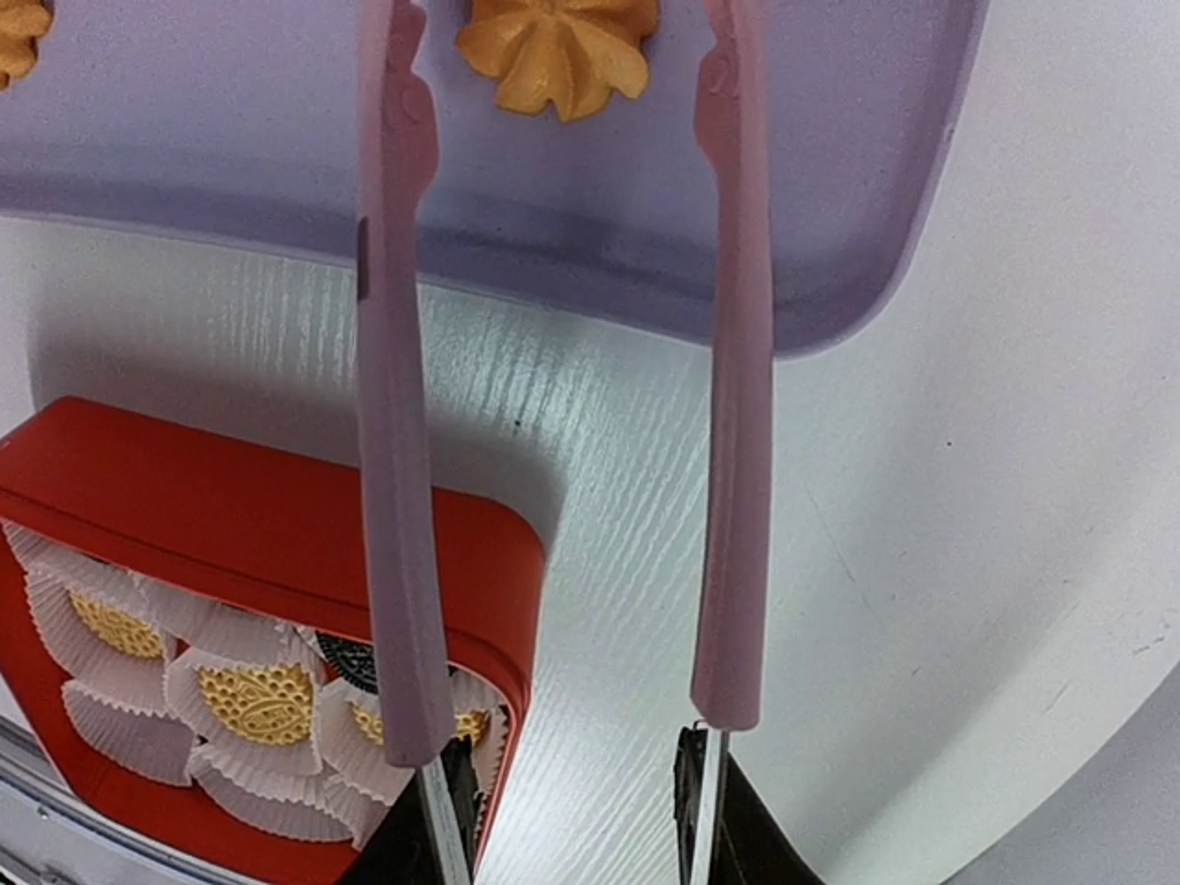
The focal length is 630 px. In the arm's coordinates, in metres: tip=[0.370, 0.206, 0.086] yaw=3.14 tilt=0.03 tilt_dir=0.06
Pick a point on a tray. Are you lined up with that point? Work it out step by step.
Tray: at (187, 118)
Where the gripper would land: (580, 488)
Offset right in the image ≈ -0.097 m
Offset up in the image ≈ 0.107 m
Image right, in the arm's axes = (cos(yaw), sin(yaw)) = (cos(3.14), sin(3.14)) = (-1.000, 0.002)
Image up, in the arm's axes = (-sin(yaw), cos(yaw)) = (-0.002, -1.000)
Move = offset right · image right + offset up · image up = -0.097 · (-1.000, 0.002) + 0.107 · (-0.002, -1.000) = (0.097, -0.107) m
Goal = tip + move = (0.370, 0.206) + (0.097, -0.107) = (0.467, 0.099) m
Distance to move = √(0.097² + (-0.107)²) = 0.144 m
Lined up (within 0.02 m)? 0.144 ≥ 0.02, so no
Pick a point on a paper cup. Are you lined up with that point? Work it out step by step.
Paper cup: at (150, 745)
Where the gripper would land: (580, 488)
Offset right in the image ≈ -0.198 m
Offset up in the image ≈ -0.132 m
Image right, in the arm's axes = (cos(yaw), sin(yaw)) = (cos(3.14), sin(3.14)) = (-1.000, 0.002)
Image up, in the arm's axes = (-sin(yaw), cos(yaw)) = (-0.002, -1.000)
Move = offset right · image right + offset up · image up = -0.198 · (-1.000, 0.002) + (-0.132) · (-0.002, -1.000) = (0.198, 0.132) m
Goal = tip + move = (0.370, 0.206) + (0.198, 0.132) = (0.568, 0.338) m
Distance to move = √(0.198² + 0.132²) = 0.238 m
Lined up (within 0.02 m)? 0.238 ≥ 0.02, so no
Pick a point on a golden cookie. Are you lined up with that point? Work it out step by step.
Golden cookie: at (113, 625)
Where the gripper would land: (580, 488)
Offset right in the image ≈ -0.181 m
Offset up in the image ≈ -0.059 m
Image right, in the arm's axes = (cos(yaw), sin(yaw)) = (cos(3.14), sin(3.14)) = (-1.000, 0.002)
Image up, in the arm's axes = (-sin(yaw), cos(yaw)) = (-0.002, -1.000)
Move = offset right · image right + offset up · image up = -0.181 · (-1.000, 0.002) + (-0.059) · (-0.002, -1.000) = (0.181, 0.059) m
Goal = tip + move = (0.370, 0.206) + (0.181, 0.059) = (0.551, 0.265) m
Distance to move = √(0.181² + 0.059²) = 0.190 m
Lined up (within 0.02 m)? 0.190 ≥ 0.02, so no
